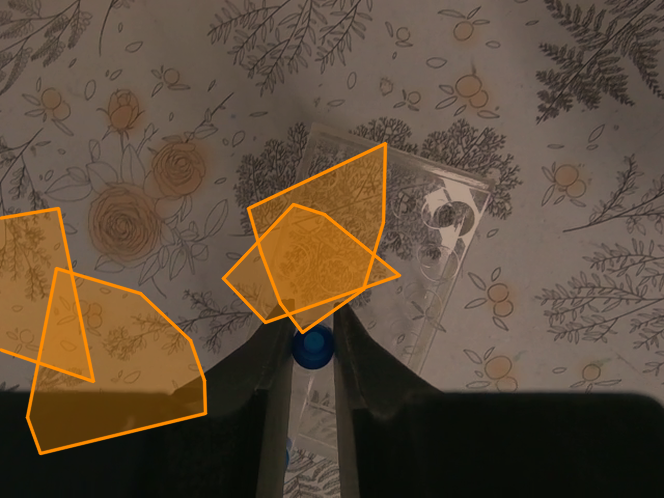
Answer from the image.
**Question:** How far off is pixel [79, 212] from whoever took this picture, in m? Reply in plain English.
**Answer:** The estimated depth of pixel [79, 212] from the camera is 0.224 m.

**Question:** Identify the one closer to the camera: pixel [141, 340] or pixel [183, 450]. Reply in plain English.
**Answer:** Between pixel [141, 340] and pixel [183, 450], the one closer to the camera is pixel [183, 450].

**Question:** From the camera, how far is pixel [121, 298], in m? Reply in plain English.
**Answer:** The range from the camera to pixel [121, 298] is 0.228 m.

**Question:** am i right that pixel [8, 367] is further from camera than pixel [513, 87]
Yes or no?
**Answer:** Yes.

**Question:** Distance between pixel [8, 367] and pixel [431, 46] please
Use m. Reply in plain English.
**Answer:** Pixel [431, 46] lies at a distance from pixel [8, 367] of about 0.274 m.

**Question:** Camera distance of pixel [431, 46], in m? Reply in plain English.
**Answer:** The z-distance from the camera to pixel [431, 46] is 0.202 m.

